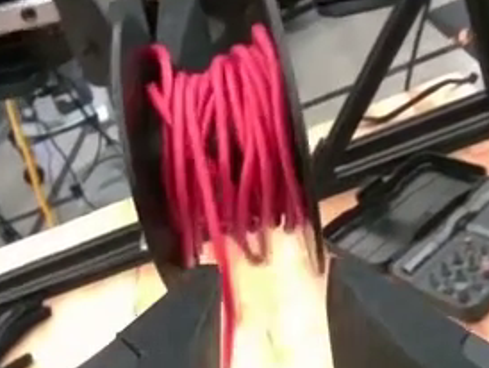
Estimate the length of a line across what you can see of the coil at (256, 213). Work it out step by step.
Physical span ≈ 3.2 cm
Edges: (175, 229), (306, 204)
Span in pixels = √((306 − 175)² + (229 − 204)²) = 133 px
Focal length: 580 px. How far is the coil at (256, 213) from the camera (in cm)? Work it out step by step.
Depth = focal length × physical span / span in pixels = 580 × 3.2 / 133 = 14.0 cm
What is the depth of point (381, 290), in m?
0.089
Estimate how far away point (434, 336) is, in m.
0.073
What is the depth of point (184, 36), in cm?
16.5
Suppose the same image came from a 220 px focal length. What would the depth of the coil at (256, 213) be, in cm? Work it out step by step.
Depth = focal length × physical span / span in pixels = 220 × 3.2 / 133 = 5.3 cm
